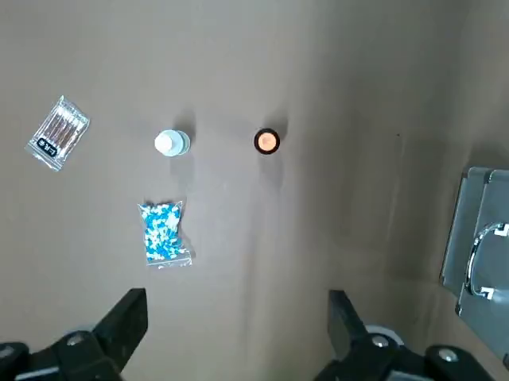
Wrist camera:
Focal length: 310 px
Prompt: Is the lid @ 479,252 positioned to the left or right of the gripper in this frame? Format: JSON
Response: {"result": "right"}

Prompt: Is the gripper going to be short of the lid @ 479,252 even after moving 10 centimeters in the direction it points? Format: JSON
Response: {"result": true}

